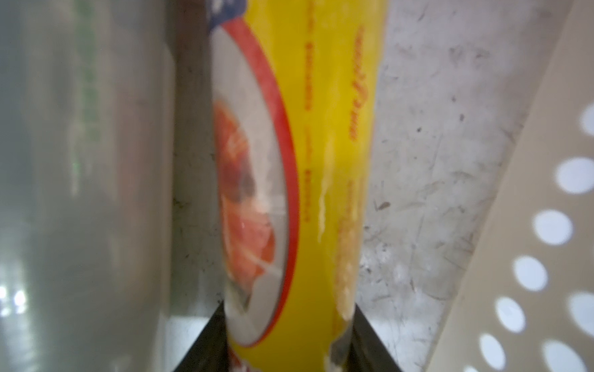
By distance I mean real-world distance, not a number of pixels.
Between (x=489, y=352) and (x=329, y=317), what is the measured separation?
0.244ft

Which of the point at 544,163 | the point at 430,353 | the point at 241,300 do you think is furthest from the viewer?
the point at 430,353

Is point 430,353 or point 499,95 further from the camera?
point 430,353

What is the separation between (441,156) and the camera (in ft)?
0.273

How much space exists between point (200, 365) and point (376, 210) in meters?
0.073

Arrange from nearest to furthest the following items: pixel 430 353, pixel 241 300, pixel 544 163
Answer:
pixel 241 300 < pixel 544 163 < pixel 430 353

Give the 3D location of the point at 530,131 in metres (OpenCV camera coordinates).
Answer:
(0.082, -0.018, 0.082)

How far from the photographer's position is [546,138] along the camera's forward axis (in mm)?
83

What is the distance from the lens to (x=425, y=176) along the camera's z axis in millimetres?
85

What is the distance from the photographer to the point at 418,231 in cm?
9.2

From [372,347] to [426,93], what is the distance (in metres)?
0.077

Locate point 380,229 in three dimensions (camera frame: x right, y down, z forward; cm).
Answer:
(3.3, 1.6, 9.0)

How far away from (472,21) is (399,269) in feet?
0.280

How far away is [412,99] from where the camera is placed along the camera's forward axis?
77 millimetres

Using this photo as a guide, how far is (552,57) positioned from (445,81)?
0.035 meters

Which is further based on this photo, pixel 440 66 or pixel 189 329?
pixel 189 329

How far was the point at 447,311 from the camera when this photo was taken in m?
0.104

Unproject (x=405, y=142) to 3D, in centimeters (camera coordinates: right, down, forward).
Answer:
(3.8, -1.5, 8.1)

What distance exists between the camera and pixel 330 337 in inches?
2.52

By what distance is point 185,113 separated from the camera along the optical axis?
0.244 feet

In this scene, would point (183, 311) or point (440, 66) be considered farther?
point (183, 311)

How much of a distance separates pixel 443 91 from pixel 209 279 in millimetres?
109

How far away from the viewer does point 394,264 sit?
95 mm
